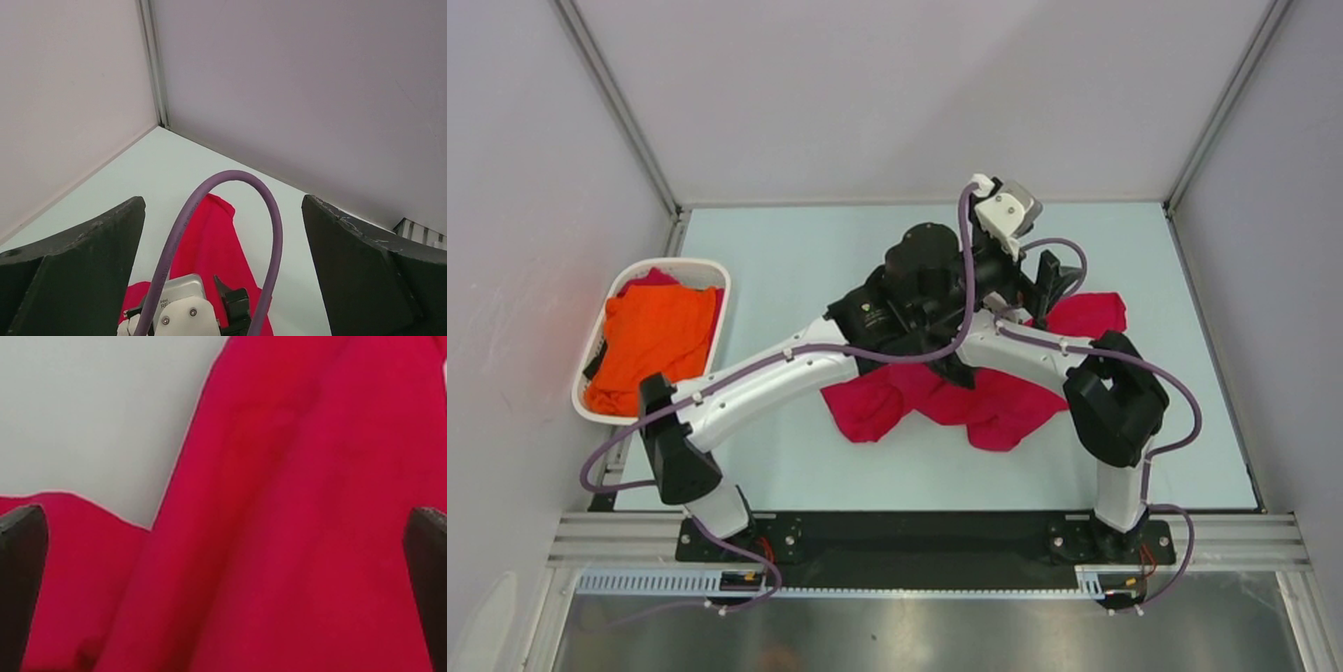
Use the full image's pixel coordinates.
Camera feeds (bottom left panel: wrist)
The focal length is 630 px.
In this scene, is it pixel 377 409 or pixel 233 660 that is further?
pixel 377 409

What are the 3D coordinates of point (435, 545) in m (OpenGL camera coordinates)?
(0.045, -0.009, -0.134)

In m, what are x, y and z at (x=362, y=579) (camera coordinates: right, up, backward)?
(0.063, -0.034, -0.292)

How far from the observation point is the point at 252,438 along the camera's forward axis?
0.315 metres

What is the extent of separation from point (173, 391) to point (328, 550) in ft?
0.455

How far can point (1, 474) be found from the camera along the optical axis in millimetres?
334

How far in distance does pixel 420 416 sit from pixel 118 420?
0.164 metres

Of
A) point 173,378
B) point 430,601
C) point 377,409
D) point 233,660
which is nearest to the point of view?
point 430,601

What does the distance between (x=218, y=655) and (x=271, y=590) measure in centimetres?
3.6

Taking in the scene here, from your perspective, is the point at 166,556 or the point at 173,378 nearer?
the point at 166,556

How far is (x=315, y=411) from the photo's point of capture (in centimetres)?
30.9

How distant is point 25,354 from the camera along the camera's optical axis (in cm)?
37.5

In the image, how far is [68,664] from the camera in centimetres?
27.6

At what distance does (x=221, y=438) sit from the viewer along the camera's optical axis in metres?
0.311

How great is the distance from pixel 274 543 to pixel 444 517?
153 mm

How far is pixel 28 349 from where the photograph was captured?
376mm

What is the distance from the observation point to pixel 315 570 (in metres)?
0.288
